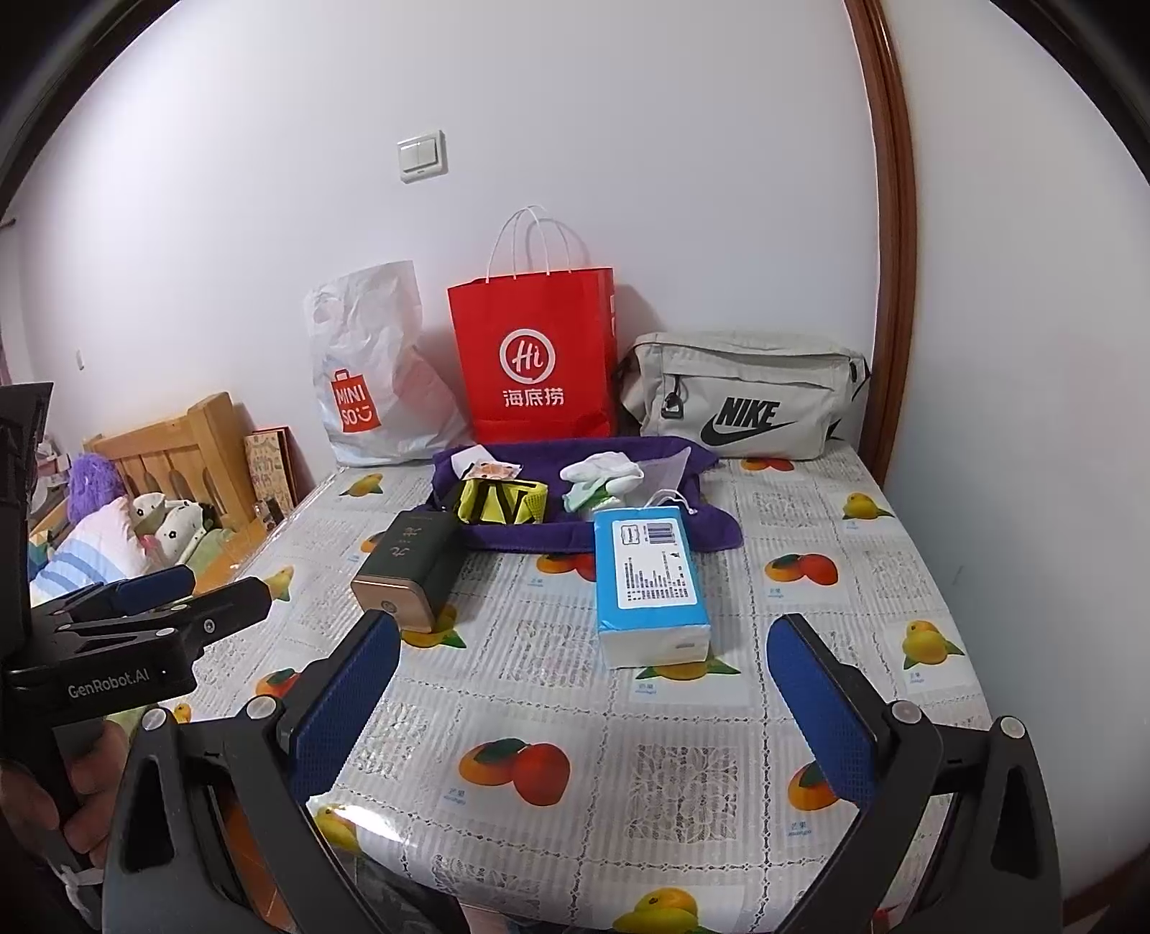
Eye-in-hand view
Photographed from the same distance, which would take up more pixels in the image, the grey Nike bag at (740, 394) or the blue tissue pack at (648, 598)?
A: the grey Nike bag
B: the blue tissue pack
A: the grey Nike bag
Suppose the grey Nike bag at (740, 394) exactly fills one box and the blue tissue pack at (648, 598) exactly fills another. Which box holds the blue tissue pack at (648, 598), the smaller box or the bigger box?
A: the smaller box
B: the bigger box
A: the smaller box
